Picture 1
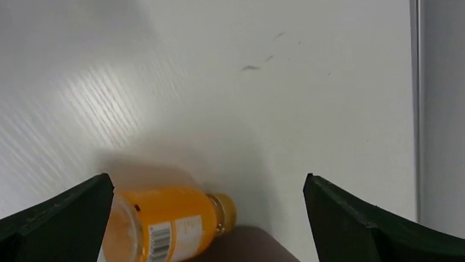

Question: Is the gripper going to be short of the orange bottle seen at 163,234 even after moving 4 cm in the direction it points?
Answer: no

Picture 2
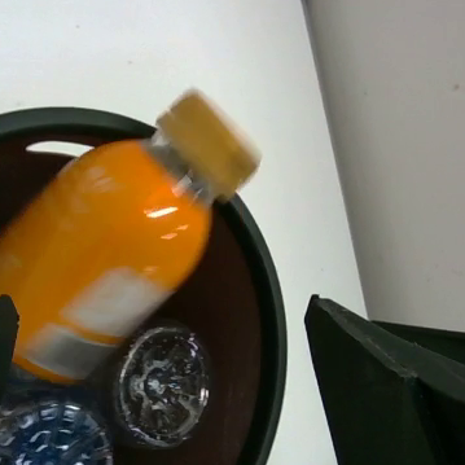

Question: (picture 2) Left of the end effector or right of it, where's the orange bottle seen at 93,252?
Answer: Left for the orange bottle seen at 93,252.

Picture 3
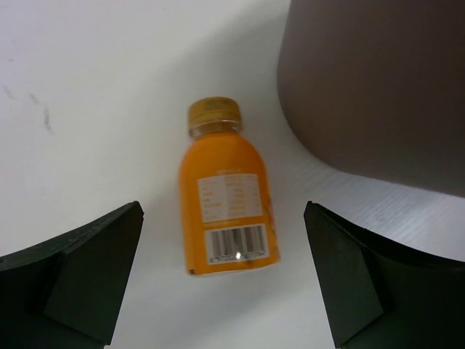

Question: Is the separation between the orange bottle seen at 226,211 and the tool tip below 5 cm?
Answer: yes

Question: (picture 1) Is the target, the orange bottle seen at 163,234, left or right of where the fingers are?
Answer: Pretty sure it's left.

